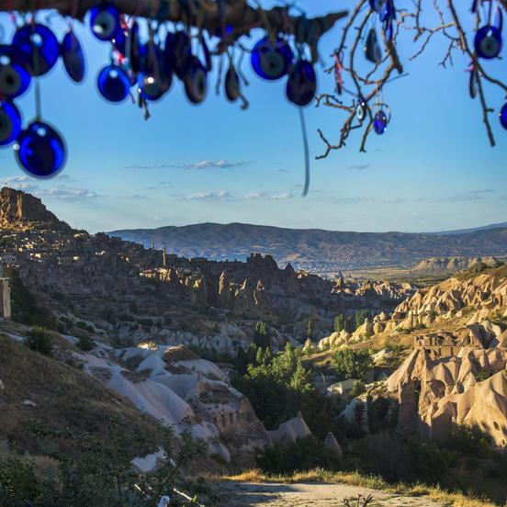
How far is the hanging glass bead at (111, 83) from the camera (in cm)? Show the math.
Edge pixels: (112, 64), (112, 103)
Real size ≈ 13.2 cm
Size in the image = 103 − 64 = 39 px
Focal length ≈ 680 px
Distance = focal length × real size ÷ size in the image = 680 × 13.2 ÷ 39 = 230.2 cm
